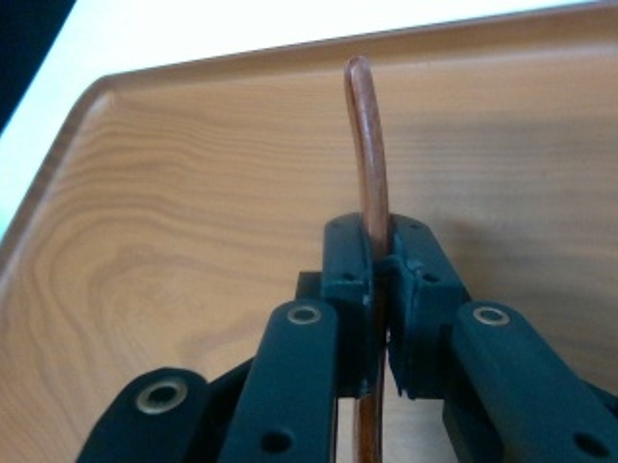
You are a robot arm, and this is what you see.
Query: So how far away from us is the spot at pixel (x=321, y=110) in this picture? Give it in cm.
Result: 18.1 cm
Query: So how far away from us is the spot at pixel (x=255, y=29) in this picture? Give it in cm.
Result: 24.4 cm
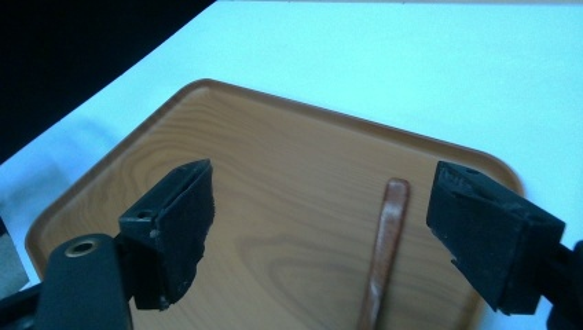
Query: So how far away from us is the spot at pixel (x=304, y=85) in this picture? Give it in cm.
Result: 33.8 cm
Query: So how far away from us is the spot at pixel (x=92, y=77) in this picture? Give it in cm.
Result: 62.4 cm
